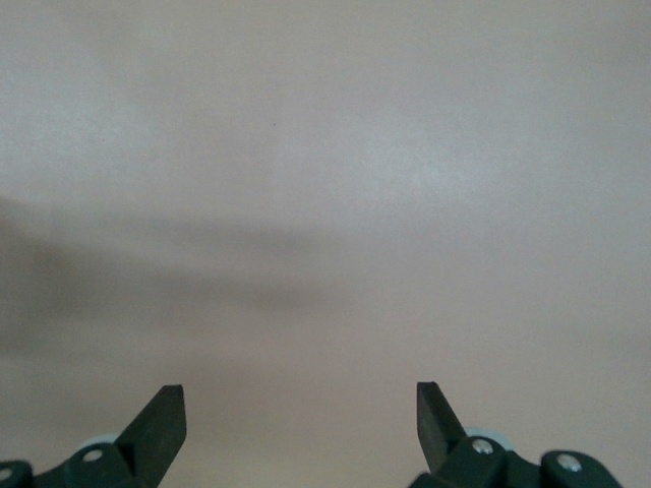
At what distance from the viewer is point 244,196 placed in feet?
1.839

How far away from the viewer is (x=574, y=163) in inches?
20.92

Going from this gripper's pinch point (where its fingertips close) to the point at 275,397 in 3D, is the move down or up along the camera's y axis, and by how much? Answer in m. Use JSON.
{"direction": "down", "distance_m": 0.171}

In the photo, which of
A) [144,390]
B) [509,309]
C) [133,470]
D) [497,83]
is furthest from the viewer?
[144,390]

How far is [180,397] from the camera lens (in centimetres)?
14.9

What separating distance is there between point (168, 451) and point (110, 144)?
1.778 ft

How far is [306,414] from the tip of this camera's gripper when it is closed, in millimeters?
477

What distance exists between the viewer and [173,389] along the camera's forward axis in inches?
5.87

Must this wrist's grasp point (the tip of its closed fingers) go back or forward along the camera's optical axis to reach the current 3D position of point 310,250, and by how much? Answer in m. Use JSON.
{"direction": "forward", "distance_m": 0.402}

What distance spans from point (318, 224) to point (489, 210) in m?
0.239

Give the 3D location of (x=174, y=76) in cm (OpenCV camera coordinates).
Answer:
(-21.3, -23.5, 54.3)

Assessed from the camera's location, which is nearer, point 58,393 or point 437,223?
point 437,223

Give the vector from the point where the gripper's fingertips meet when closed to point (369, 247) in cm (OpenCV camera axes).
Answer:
(7.0, -5.7, 39.7)

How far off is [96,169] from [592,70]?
69.8 cm

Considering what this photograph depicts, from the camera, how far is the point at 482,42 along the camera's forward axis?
1.698 ft

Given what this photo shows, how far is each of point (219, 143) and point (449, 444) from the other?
0.518 meters

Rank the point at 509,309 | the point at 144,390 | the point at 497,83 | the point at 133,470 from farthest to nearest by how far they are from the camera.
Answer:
the point at 144,390
the point at 509,309
the point at 497,83
the point at 133,470

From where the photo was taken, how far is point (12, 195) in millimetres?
574

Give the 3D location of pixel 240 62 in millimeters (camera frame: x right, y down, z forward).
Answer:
(-120, -251, 537)

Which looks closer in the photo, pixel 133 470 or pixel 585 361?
pixel 133 470

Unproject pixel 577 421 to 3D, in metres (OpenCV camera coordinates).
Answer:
(0.370, 0.261, 0.578)

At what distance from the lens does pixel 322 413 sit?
0.596 metres

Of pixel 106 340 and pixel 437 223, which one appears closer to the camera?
pixel 437 223

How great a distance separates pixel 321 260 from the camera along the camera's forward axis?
22.32 inches

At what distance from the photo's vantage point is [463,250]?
0.555m

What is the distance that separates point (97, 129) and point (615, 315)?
0.786 meters

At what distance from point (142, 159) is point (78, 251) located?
171 mm
